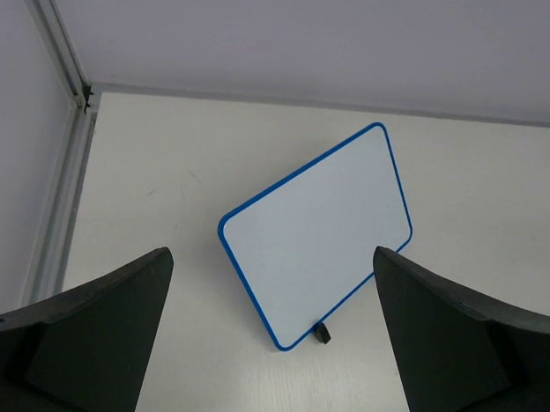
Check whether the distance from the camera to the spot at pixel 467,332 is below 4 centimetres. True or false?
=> False.
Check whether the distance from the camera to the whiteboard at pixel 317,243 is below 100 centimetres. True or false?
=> True.
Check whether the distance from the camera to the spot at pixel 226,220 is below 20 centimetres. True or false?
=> False.
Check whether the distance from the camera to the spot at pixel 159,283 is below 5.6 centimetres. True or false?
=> False.
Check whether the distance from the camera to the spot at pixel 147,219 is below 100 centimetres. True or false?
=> True.
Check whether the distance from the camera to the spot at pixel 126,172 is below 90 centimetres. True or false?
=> True.
